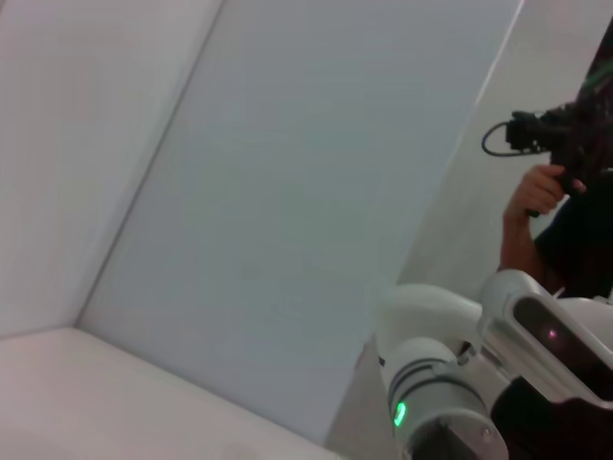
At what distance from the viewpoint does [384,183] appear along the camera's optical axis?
0.787m

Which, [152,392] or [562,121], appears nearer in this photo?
[152,392]

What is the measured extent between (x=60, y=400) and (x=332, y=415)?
1.190 ft

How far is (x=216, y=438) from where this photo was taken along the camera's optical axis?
68.7cm

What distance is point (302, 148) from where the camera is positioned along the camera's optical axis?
790 millimetres

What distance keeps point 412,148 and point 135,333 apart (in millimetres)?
458

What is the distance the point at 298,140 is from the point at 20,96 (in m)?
0.365

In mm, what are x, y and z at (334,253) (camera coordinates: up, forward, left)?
(-29, 793, -47)

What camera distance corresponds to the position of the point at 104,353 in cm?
80.9

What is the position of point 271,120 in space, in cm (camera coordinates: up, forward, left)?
(15.2, 78.9, 3.8)

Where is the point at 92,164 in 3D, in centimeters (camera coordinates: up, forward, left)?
(7.8, 67.4, 23.8)

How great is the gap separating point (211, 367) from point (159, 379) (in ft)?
0.232

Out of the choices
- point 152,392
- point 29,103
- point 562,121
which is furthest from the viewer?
point 562,121

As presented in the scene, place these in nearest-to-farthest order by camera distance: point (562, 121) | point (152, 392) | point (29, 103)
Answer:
point (29, 103) → point (152, 392) → point (562, 121)

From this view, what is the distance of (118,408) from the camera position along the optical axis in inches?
25.75

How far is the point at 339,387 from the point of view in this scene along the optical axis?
2.652ft

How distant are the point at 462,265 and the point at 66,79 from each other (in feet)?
3.047

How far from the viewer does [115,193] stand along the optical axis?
750 mm

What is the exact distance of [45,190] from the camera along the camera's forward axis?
611mm

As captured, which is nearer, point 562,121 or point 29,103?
point 29,103

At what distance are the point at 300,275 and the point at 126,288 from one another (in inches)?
9.45

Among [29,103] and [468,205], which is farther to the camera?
[468,205]

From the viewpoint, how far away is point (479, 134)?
1.259m
